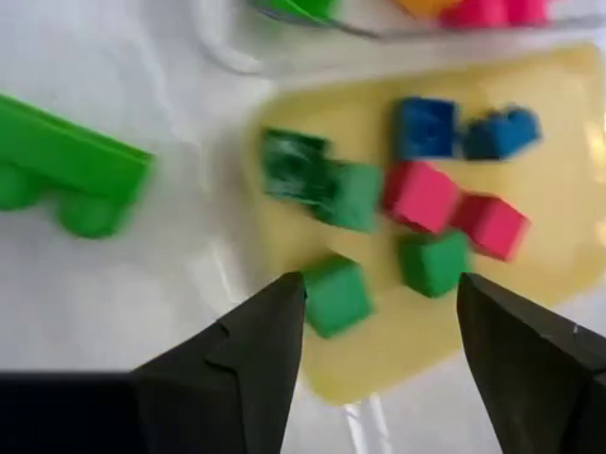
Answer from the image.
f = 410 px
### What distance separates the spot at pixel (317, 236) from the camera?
23.1 cm

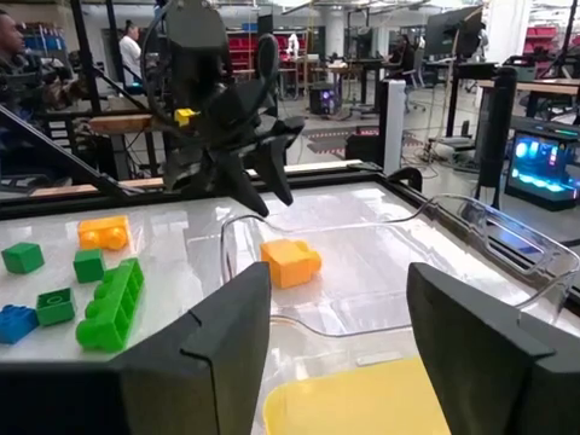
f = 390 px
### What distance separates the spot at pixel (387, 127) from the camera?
315.1 cm

